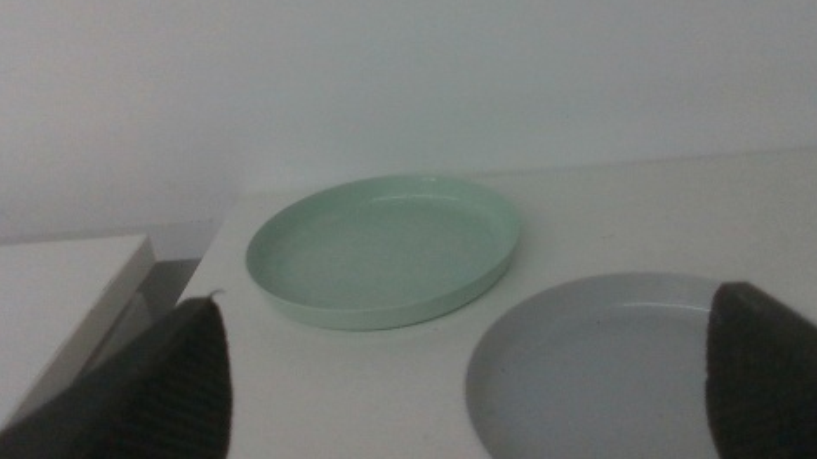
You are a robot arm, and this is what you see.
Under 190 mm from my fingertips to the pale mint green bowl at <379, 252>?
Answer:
no
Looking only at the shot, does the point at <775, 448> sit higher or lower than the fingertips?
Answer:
lower
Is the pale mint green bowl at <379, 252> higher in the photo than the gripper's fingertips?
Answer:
yes
